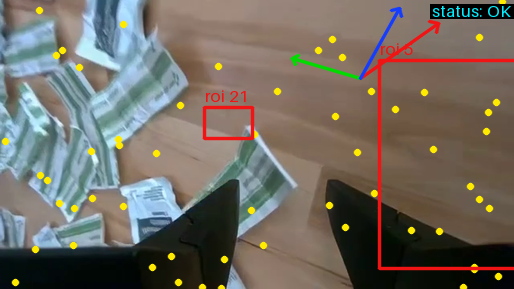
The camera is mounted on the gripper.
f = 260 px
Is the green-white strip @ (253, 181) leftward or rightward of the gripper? Left.
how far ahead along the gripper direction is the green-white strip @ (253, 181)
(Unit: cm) About 1.9 cm.
